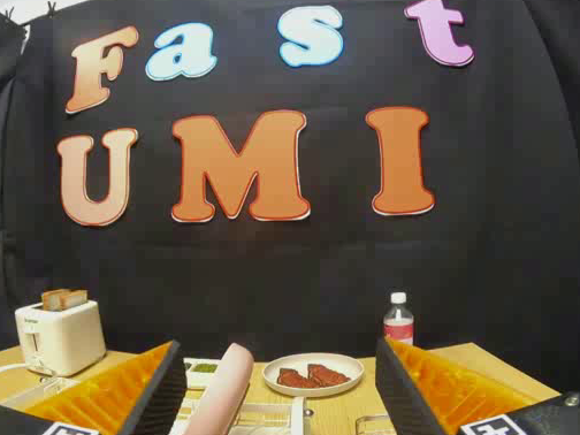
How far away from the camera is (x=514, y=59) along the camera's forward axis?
2.790 ft

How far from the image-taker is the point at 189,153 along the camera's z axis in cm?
91.5

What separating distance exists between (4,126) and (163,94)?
0.598 meters

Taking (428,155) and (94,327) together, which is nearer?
(94,327)

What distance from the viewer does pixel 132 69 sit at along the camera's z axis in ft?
3.140

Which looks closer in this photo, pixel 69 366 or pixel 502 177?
pixel 69 366

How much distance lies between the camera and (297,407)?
0.364 metres

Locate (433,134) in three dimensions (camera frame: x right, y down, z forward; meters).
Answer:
(0.356, -0.231, 0.863)

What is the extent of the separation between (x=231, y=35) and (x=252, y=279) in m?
0.760

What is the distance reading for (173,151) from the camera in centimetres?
92.2

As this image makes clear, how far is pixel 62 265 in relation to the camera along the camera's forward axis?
3.050 feet

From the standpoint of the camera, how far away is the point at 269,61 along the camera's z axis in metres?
0.918

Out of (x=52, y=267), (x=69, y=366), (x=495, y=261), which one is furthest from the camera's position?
(x=52, y=267)

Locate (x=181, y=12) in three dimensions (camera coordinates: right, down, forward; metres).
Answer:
(-0.332, -0.720, 0.961)

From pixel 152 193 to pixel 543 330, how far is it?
111.4 cm

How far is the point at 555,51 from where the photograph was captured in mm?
803

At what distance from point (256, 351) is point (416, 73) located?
901 mm
